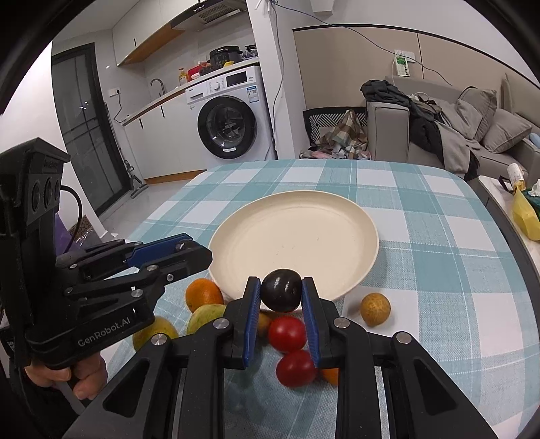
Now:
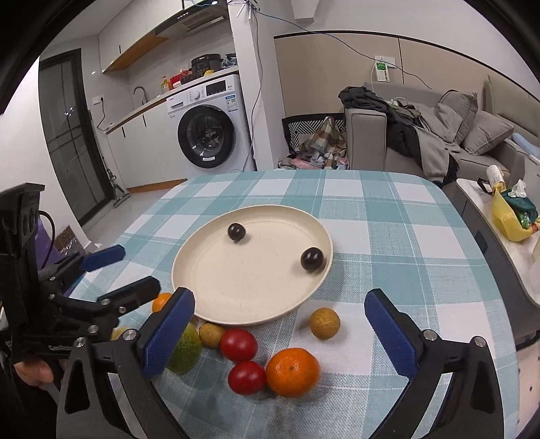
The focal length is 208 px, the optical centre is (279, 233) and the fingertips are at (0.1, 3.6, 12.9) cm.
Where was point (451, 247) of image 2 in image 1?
[481, 238]
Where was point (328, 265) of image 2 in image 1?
[376, 251]
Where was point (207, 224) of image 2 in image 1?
[241, 209]
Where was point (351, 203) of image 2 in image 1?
[386, 193]
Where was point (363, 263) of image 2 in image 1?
[404, 251]
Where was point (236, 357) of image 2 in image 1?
[286, 347]
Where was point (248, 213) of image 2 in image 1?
[285, 198]
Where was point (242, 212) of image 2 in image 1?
[278, 197]
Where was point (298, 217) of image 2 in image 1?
[337, 204]
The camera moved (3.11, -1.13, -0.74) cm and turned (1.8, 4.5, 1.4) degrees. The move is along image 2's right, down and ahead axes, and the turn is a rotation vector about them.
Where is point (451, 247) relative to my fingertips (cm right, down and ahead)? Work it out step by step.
Same point in image 1: (481, 238)
Lens distortion: too large to triangulate
Estimated depth ≈ 21.4 cm
Right of the camera ≈ 23.9 cm
Down from the camera ≈ 1.9 cm
From the fingertips = (right, down, depth) - fingertips = (23.9, 1.9, 21.4) - (0.1, 3.6, 12.9) = (23.8, -1.7, 8.5) cm
Between the fingers? no
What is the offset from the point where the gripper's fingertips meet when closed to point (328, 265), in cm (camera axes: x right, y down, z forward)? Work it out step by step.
Same point in image 1: (376, 251)
Lens distortion: too large to triangulate
Estimated depth ≈ 19.9 cm
Right of the camera ≈ 4.9 cm
Down from the camera ≈ 3.1 cm
From the fingertips = (right, down, depth) - fingertips = (4.9, 3.1, 19.9) - (0.1, 3.6, 12.9) = (4.8, -0.5, 7.0) cm
Between the fingers? no
